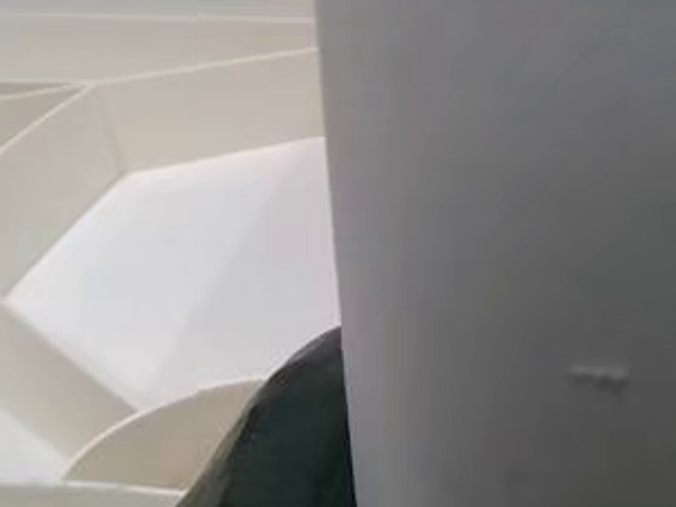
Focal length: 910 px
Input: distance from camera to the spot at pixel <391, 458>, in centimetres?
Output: Around 5.8 centimetres.
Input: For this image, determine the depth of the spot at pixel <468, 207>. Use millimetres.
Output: Around 52 millimetres.
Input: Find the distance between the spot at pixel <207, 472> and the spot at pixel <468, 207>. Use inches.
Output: Around 1.2 inches.
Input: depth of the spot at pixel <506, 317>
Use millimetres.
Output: Around 51 millimetres.
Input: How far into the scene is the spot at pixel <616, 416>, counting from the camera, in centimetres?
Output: Around 5.1 centimetres.
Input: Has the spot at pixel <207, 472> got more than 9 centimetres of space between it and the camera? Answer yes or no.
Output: No.
